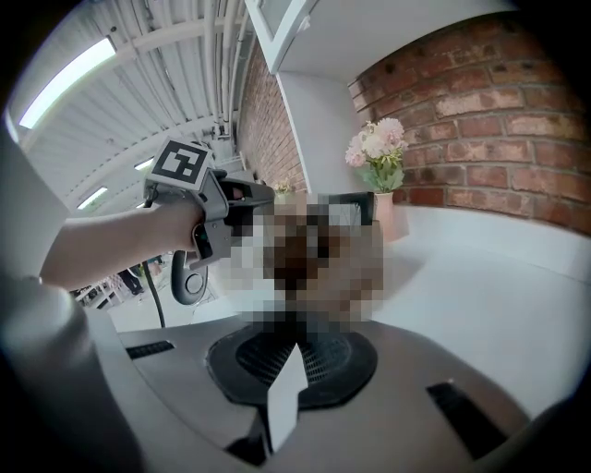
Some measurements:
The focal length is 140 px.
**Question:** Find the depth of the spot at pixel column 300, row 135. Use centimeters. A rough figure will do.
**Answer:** About 29 centimeters.

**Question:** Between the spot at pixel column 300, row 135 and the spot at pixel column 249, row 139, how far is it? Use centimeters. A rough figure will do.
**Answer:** About 212 centimeters.

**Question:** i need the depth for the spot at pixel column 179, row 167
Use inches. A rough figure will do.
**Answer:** About 5 inches.

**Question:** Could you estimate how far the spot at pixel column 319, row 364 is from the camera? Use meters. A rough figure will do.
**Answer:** About 0.07 meters.

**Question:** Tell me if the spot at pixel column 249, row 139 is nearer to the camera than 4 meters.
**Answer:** Yes.

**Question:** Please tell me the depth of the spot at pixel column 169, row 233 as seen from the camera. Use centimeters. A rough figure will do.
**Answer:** About 13 centimeters.

